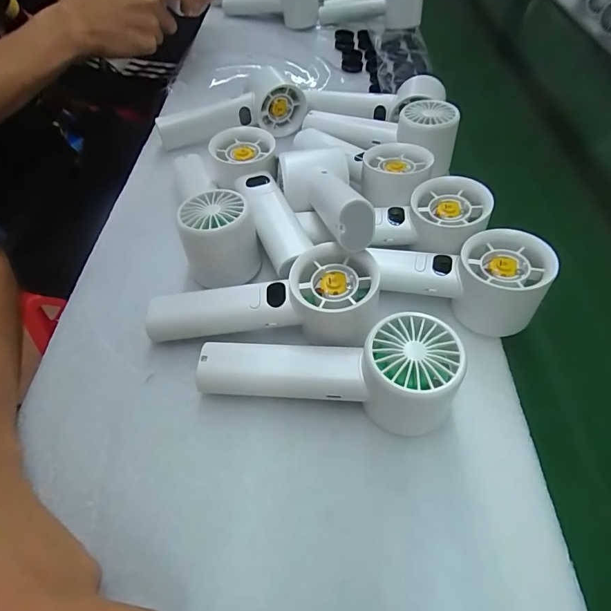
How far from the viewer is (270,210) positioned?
12.04 inches

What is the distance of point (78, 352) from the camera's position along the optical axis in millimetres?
273

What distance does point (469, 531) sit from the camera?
0.220 m

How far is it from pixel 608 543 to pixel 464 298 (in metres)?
0.166

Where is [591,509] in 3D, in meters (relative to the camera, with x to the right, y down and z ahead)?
(0.177, 0.126, 0.258)

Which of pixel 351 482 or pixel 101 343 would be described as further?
pixel 101 343

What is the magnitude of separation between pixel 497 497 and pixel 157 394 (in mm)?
214

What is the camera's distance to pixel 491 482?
0.767ft

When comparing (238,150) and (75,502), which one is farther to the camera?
(238,150)

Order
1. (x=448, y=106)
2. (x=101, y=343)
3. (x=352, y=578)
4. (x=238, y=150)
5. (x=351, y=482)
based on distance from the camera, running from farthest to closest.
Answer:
(x=448, y=106), (x=238, y=150), (x=101, y=343), (x=351, y=482), (x=352, y=578)

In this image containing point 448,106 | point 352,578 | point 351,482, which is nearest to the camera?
point 352,578

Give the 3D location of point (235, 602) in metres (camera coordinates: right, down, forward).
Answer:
(-0.035, 0.146, 0.198)

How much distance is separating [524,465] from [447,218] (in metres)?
0.173

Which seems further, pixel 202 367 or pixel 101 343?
pixel 101 343

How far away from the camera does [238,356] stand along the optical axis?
0.829 ft

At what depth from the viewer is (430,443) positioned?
0.802 feet

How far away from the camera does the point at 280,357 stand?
0.825 feet

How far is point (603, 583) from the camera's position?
234 millimetres

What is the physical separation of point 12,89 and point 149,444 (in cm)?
43.2

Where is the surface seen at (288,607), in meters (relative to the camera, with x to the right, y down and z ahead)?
(-0.009, 0.148, 0.198)

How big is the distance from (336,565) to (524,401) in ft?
0.546

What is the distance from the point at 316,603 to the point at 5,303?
0.275 m

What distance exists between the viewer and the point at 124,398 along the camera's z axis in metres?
0.258
